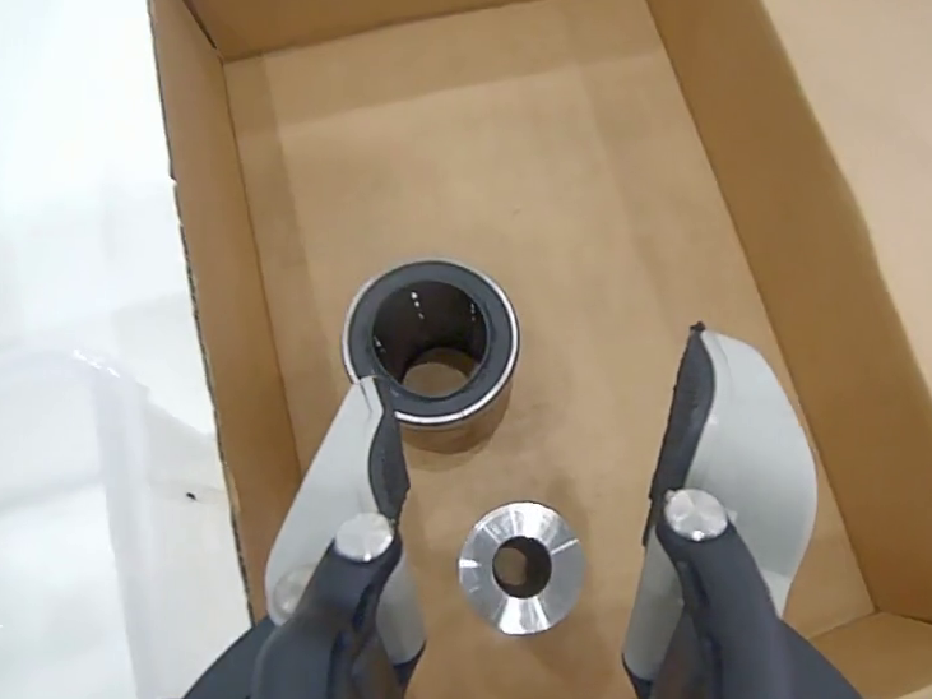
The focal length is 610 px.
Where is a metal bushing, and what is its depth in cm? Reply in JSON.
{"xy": [435, 328], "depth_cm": 20.8}
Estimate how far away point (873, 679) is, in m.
0.180
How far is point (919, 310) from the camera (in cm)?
19.3
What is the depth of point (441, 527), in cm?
22.9
